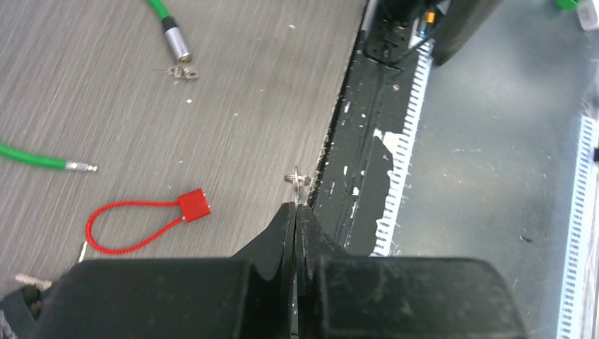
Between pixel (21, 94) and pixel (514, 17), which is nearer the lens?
pixel (21, 94)
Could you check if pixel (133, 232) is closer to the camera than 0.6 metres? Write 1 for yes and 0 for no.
1
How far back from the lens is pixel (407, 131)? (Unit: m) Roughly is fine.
0.47
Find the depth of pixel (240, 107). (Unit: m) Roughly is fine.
0.41
